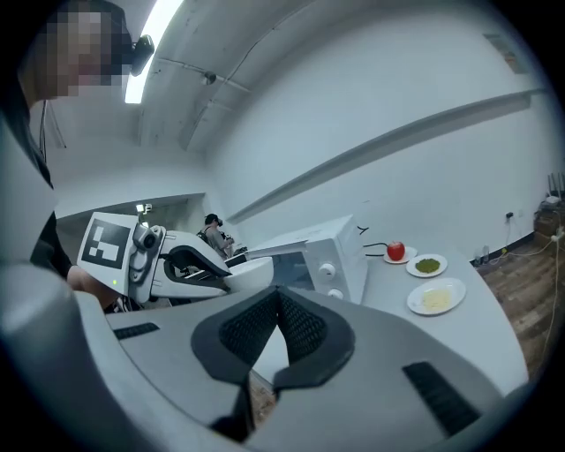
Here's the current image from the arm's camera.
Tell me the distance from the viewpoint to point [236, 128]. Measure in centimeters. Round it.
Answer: about 182 cm
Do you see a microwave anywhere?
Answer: yes
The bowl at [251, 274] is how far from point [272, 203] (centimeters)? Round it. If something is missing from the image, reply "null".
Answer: about 177 cm
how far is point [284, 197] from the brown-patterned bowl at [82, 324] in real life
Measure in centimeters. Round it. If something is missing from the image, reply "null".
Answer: null
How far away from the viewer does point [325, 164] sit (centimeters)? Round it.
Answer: about 126 cm
